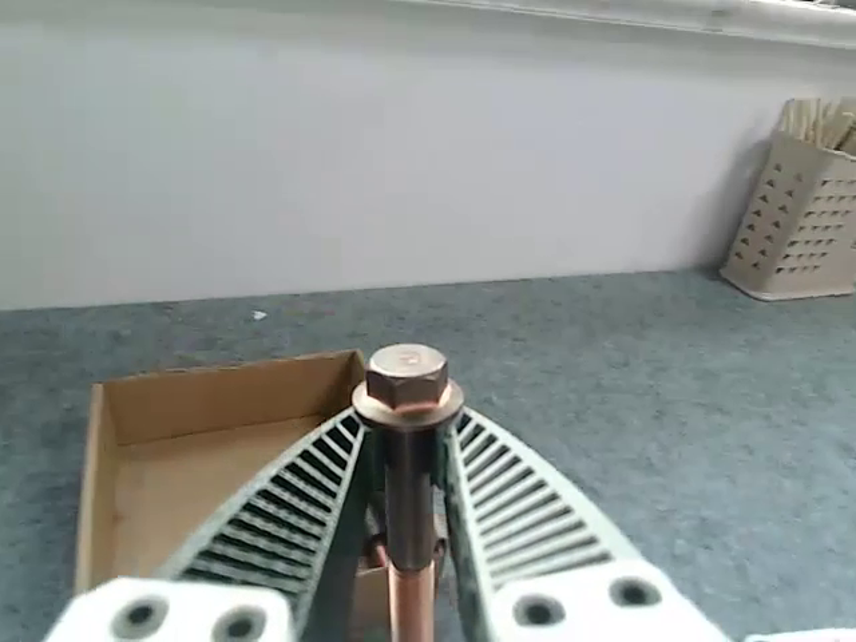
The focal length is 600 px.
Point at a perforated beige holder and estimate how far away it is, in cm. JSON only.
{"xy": [803, 201], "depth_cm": 57.1}
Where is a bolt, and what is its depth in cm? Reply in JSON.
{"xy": [408, 388], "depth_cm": 11.0}
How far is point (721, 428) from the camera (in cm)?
45.1
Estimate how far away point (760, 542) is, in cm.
36.5
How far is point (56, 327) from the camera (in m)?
0.452
